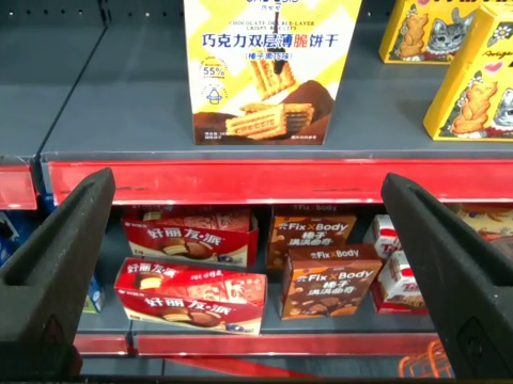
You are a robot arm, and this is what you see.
Question: Against the red strip, is the pale yellow wafer box @ (266, 44) nearer to or farther from the camera? Reply closer or farther. Answer in JSON.
Answer: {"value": "closer"}

Question: As seen in the frame, should the red strip be carried up or down to reach the pale yellow wafer box @ (266, 44)? Answer in JSON.
Answer: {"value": "up"}

Question: In the wrist camera's frame, what's the left/right, up/down and forward/back translation from the red strip @ (231, 364) to the biscuit box @ (207, 299)? Report lengths in cm. Positive means right and up and forward. Answer in JSON.
Answer: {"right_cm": -3.6, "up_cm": 14.4, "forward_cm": -9.6}

